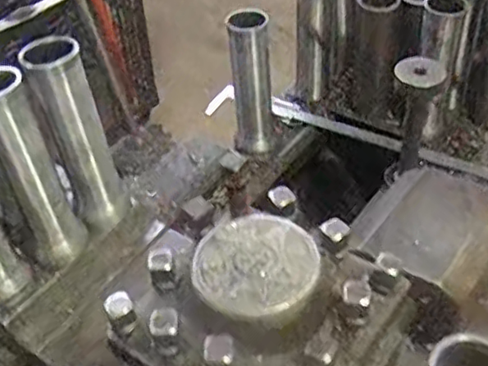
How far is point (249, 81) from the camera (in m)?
0.810
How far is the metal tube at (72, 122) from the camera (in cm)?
63.1
